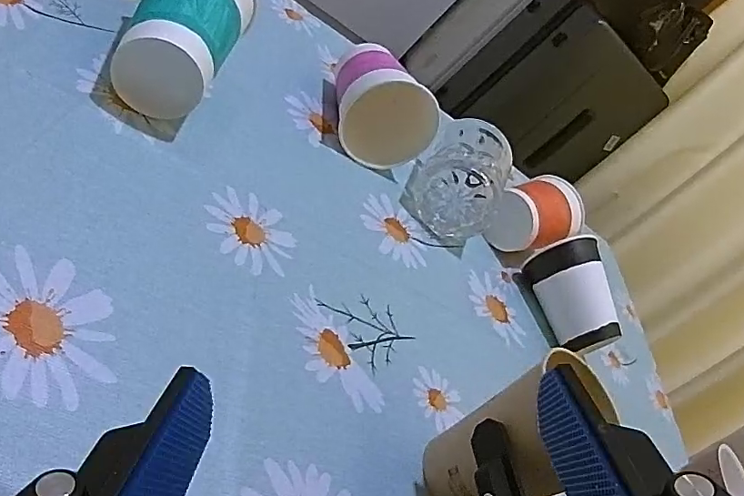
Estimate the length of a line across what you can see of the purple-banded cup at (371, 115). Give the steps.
Actual size ~ 7.3 cm
Edges: (341, 146), (411, 76)
Size in pixels = sqrt((411 - 341)**2 + (146 - 76)**2) = 99 px
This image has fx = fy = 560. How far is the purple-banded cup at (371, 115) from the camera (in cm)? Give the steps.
Depth = focal length * actual size / size in pixels = 560 * 7.3 / 99 = 41.3 cm
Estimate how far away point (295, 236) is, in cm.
32.2
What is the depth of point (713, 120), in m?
1.201
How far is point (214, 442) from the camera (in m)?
0.207
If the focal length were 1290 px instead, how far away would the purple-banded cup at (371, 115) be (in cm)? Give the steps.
Depth = focal length * actual size / size in pixels = 1290 * 7.3 / 99 = 95.1 cm
